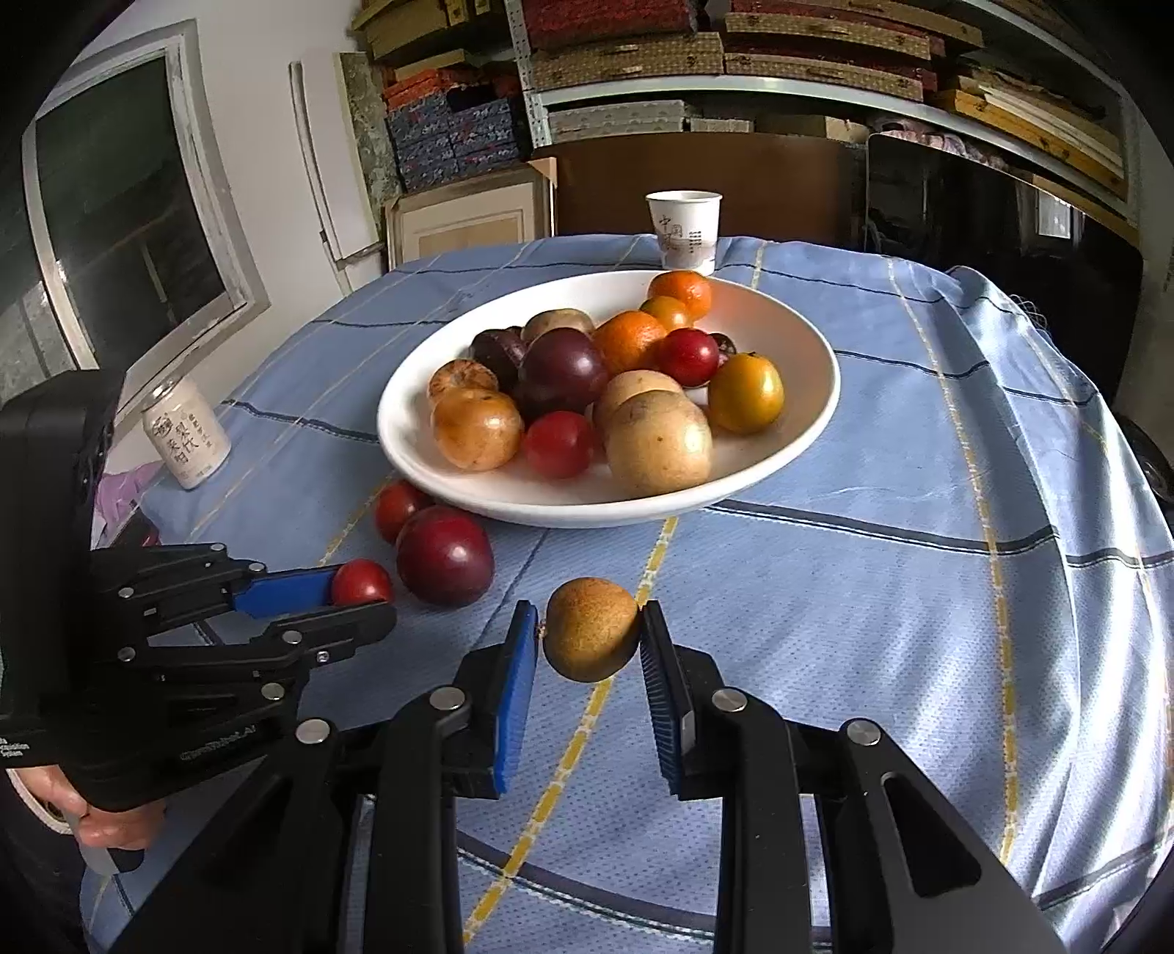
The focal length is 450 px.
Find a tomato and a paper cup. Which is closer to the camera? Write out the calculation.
Tomato: at (560, 442), depth ≈ 19.2 cm
Paper cup: at (682, 213), depth ≈ 35.2 cm
Comparison: 19.2 < 35.2
Closer to the camera: tomato
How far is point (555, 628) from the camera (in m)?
0.115
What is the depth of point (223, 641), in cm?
17.5
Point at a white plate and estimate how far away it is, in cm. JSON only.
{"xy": [760, 323], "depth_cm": 26.6}
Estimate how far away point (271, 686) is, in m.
0.100
